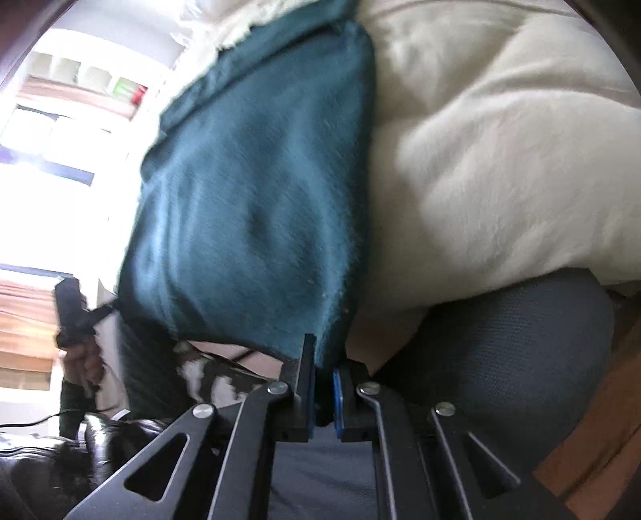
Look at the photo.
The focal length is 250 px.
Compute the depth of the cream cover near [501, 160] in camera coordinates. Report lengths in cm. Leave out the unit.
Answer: 7.8
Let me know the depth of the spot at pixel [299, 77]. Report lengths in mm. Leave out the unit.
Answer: 160
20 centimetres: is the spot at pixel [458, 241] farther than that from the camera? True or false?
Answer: false
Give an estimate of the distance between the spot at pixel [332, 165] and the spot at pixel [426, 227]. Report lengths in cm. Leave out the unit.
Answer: 6.0
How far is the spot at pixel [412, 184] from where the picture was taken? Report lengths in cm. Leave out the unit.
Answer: 10.5
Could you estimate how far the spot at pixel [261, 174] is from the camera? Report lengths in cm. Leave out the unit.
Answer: 16.3
